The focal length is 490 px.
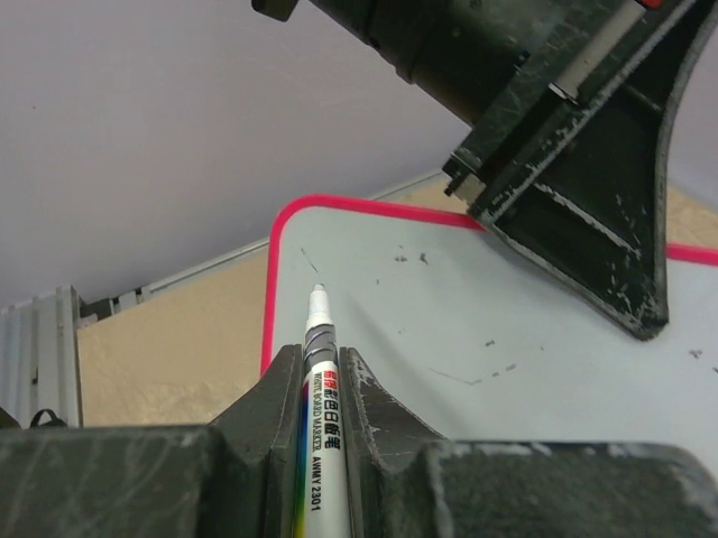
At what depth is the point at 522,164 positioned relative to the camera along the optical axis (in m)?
0.16

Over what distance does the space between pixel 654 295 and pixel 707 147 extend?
51.8cm

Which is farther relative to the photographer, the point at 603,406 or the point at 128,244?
the point at 128,244

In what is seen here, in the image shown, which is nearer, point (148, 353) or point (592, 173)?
point (592, 173)

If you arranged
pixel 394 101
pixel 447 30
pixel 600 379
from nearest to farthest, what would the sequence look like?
pixel 447 30
pixel 600 379
pixel 394 101

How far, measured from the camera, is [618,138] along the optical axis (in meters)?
0.17

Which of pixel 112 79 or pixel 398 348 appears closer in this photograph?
pixel 398 348

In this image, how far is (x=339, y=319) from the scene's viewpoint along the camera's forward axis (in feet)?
0.70

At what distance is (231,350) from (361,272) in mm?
328

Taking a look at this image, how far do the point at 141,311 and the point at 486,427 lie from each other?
46.2cm

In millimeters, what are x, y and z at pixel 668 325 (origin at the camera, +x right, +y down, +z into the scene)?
(115, 21, 187)

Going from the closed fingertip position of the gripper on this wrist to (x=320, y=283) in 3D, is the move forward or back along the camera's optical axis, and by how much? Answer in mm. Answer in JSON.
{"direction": "forward", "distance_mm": 66}

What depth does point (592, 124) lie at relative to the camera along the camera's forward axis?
0.16m

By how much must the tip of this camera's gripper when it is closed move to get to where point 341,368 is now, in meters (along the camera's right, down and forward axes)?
(0.006, -0.004, -0.027)

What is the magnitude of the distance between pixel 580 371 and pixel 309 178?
0.50m

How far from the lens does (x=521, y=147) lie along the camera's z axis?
0.538ft

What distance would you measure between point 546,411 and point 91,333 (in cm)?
50.9

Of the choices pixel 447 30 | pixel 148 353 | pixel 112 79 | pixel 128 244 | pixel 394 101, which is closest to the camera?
pixel 447 30

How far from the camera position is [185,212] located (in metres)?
0.59

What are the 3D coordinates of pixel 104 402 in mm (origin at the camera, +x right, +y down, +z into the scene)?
(-256, 135, 470)

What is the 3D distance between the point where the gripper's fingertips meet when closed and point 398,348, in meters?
0.07

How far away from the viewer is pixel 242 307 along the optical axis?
539mm

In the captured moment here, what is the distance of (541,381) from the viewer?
0.20 m

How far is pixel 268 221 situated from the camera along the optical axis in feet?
2.16

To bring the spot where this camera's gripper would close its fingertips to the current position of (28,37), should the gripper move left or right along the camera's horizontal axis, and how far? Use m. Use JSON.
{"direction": "left", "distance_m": 0.283}

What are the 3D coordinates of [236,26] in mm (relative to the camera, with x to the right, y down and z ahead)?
(-126, -248, 491)

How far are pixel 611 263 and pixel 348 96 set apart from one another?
1.577ft
